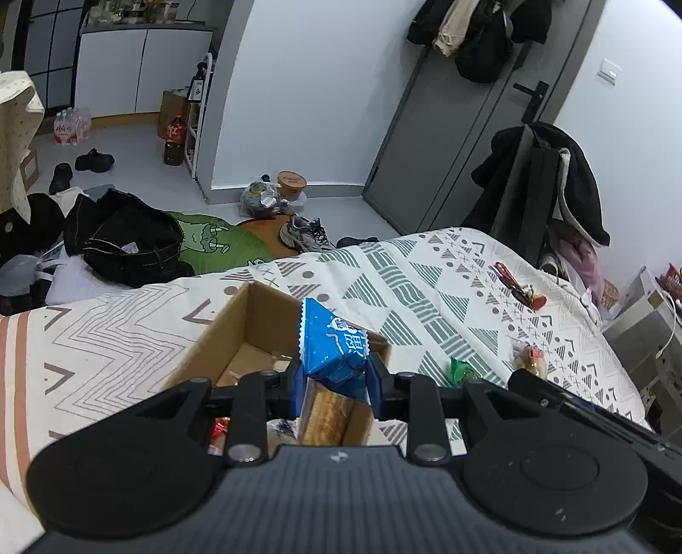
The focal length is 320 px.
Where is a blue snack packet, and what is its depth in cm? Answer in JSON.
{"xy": [335, 349], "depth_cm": 14.0}
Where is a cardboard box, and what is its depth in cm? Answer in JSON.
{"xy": [254, 330], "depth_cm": 34.4}
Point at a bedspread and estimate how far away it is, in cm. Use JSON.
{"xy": [79, 362], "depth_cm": 25.3}
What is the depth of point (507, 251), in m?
0.74
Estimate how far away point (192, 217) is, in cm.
122.0
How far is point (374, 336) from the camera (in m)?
0.30
